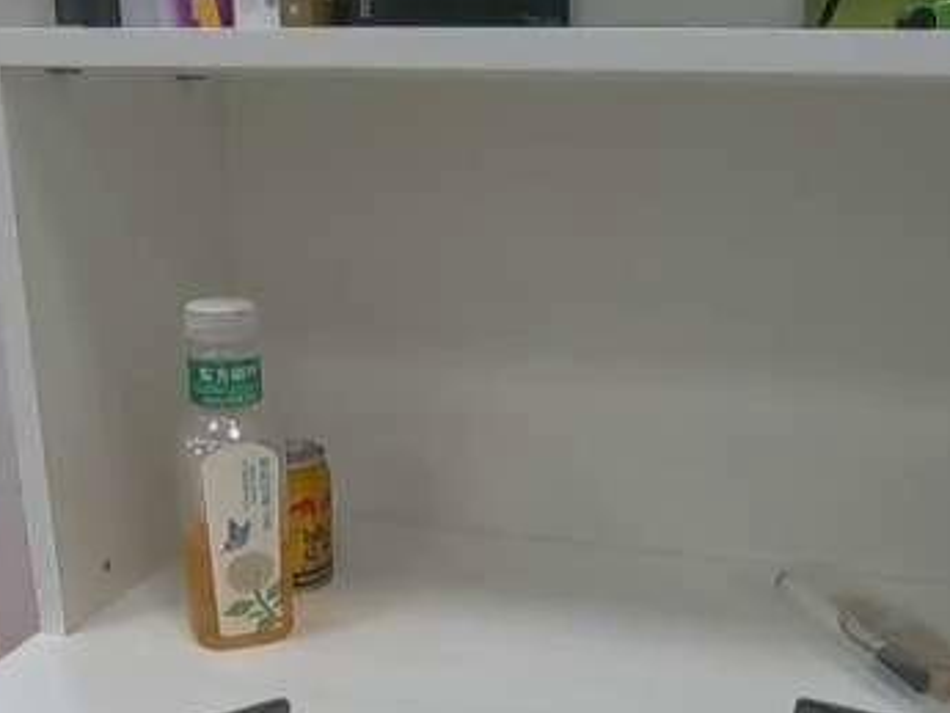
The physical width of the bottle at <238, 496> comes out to 2.1 inches.
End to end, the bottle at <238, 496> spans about 8.0 inches.
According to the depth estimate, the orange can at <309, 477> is 27.5 inches from the camera.
